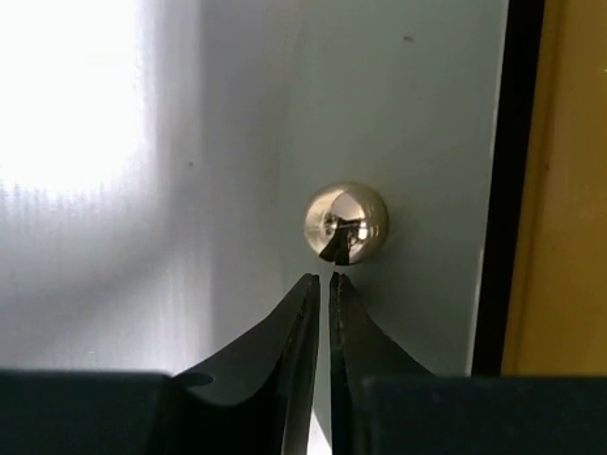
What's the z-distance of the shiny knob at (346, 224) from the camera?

13.0 cm.

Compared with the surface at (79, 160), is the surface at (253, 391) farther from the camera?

No.

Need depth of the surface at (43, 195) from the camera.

14.2 cm.

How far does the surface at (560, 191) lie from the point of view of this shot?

10.8 cm.

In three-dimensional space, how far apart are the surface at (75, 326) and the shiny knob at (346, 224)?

8.6 cm.

